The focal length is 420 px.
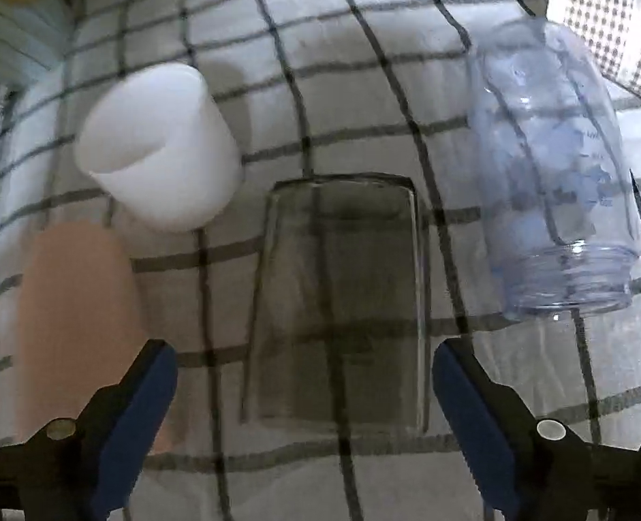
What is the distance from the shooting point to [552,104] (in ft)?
0.45

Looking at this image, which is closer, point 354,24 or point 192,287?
point 192,287

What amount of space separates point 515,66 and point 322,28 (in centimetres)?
14.8

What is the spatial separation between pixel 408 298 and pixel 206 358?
10.1cm

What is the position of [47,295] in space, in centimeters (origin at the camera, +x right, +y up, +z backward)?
(-12.0, -1.7, -15.6)

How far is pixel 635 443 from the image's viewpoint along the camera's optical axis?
0.481 feet

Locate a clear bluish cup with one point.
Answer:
(549, 174)

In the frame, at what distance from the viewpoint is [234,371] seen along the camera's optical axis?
7.63 inches

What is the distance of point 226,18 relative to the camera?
10.58 inches

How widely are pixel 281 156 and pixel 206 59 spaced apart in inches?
4.15

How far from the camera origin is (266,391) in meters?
0.19

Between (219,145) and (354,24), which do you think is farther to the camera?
(354,24)

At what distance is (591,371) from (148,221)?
0.771 ft

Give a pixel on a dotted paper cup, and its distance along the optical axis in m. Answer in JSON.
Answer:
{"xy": [631, 38], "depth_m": 0.156}

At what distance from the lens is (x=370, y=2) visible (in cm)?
24.9

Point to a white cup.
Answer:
(161, 148)

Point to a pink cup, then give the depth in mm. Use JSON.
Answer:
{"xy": [79, 304], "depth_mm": 157}

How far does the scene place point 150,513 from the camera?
6.99 inches

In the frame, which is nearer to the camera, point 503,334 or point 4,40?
point 503,334

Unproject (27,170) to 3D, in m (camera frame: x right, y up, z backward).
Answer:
(-0.227, 0.067, -0.263)

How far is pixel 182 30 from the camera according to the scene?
27.4 centimetres

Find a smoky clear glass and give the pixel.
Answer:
(340, 304)
